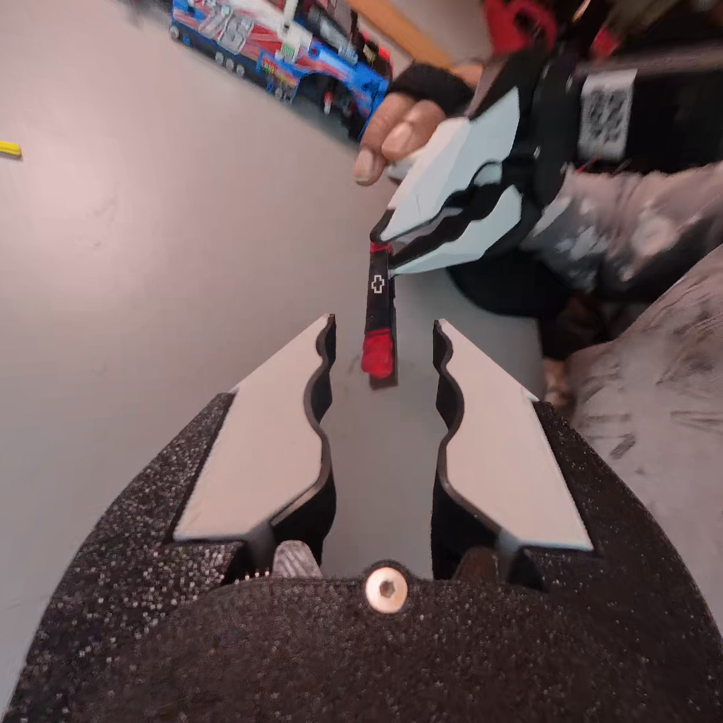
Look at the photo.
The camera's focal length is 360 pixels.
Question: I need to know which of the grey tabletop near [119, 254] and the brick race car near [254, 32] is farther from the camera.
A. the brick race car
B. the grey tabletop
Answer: A.

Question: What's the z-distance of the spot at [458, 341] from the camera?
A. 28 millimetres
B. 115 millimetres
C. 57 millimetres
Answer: B.

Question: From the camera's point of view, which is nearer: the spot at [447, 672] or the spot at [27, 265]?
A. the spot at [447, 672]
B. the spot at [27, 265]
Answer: A.

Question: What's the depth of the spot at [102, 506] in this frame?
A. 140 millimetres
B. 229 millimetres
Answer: A.

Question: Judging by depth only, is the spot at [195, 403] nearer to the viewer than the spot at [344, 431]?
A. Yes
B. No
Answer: A.

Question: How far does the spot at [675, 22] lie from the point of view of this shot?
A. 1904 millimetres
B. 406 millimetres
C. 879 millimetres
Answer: C.

